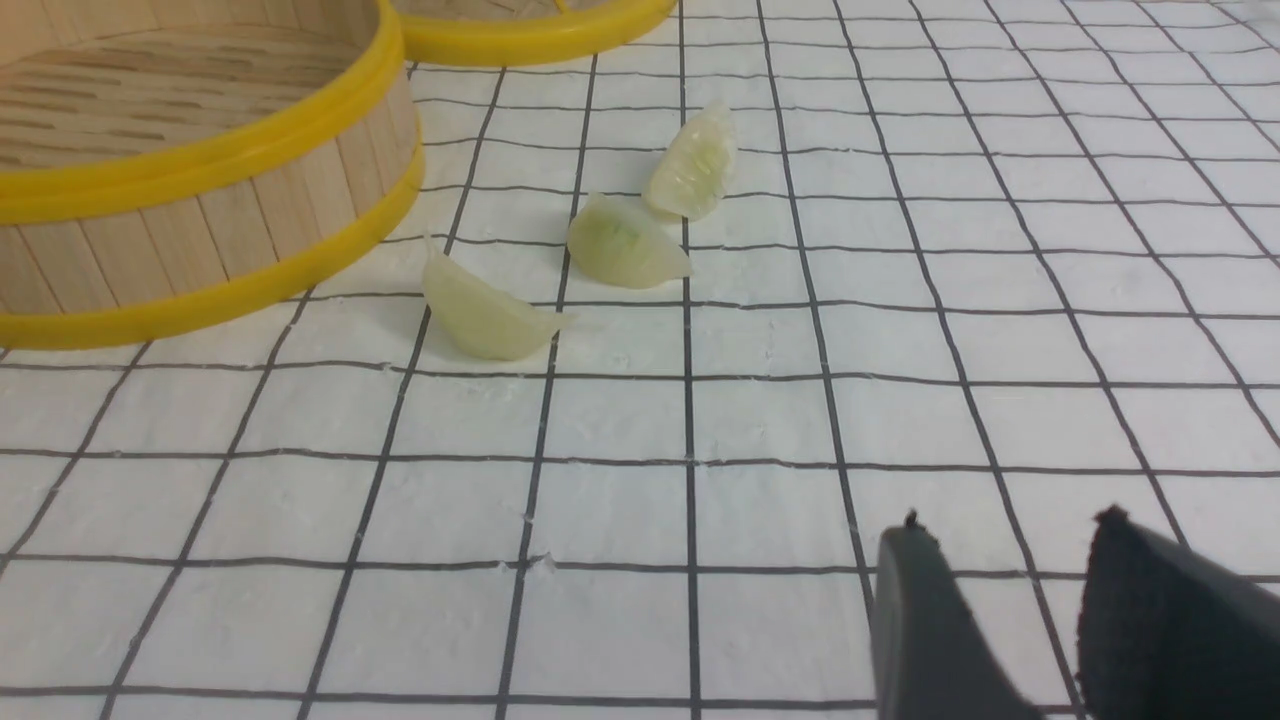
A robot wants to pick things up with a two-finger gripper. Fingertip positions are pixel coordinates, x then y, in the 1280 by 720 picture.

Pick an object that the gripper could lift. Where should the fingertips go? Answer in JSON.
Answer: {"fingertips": [[649, 146], [778, 182]]}

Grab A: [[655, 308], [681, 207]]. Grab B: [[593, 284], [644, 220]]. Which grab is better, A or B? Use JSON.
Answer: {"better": "B", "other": "slips"}

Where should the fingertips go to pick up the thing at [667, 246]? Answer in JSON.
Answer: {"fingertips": [[566, 299], [668, 207]]}

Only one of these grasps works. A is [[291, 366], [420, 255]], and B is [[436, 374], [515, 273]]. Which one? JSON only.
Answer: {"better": "B", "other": "misses"}

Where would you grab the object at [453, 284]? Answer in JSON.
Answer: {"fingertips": [[439, 362], [510, 281]]}

